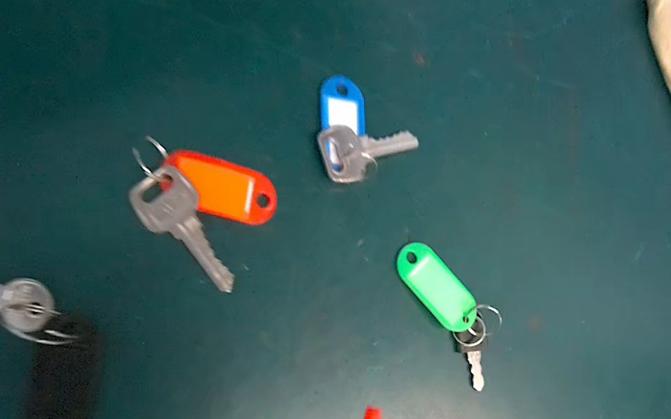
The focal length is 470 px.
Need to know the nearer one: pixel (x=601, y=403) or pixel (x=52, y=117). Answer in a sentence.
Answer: For pixel (x=601, y=403) versus pixel (x=52, y=117), closer to the camera is pixel (x=52, y=117).
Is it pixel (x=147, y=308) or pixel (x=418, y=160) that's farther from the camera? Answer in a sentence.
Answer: Between pixel (x=418, y=160) and pixel (x=147, y=308), the one that lies farther from the camera is pixel (x=418, y=160).
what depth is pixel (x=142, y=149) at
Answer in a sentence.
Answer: Along the camera's viewing axis, pixel (x=142, y=149) is 20.0 centimetres out.
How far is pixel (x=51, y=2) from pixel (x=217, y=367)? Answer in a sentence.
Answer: A string stretched from pixel (x=51, y=2) to pixel (x=217, y=367) would measure 14.8 centimetres.
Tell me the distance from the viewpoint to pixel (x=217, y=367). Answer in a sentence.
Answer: The depth of pixel (x=217, y=367) is 18.9 centimetres.
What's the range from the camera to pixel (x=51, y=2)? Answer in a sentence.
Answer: In this image, the depth of pixel (x=51, y=2) is roughly 20.3 centimetres.
